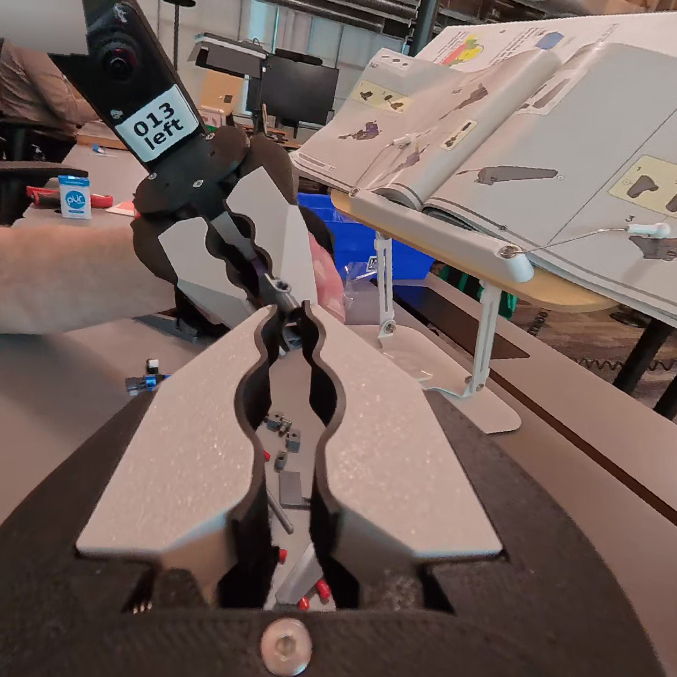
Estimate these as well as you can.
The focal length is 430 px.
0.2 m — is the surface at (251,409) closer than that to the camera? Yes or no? Yes
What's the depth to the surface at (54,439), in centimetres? 29.9 cm
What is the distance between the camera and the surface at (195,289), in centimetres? 18.4 cm
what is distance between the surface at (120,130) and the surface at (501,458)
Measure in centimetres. 23.7 cm
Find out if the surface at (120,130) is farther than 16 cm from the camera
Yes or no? Yes
